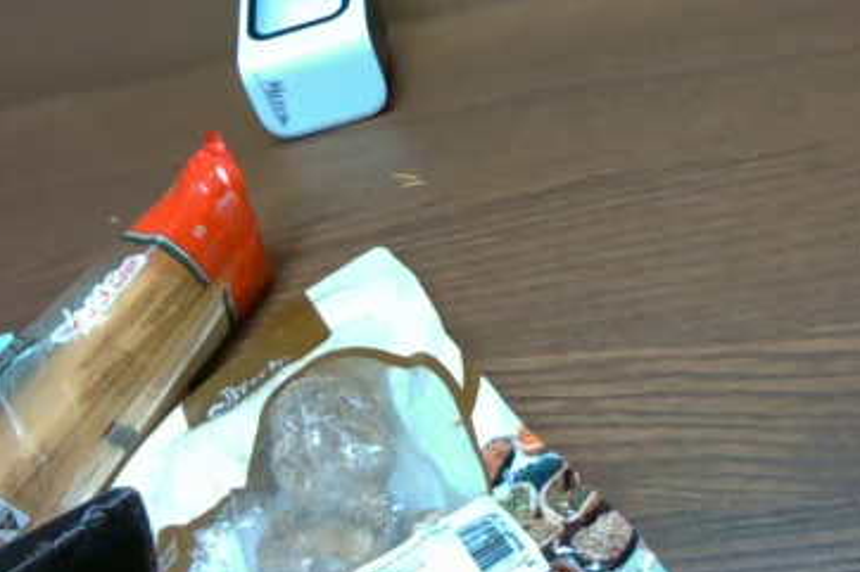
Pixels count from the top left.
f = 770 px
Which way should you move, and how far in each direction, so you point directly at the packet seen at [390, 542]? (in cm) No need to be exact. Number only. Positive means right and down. -4, +11
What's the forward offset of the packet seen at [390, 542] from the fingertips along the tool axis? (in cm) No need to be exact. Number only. 11
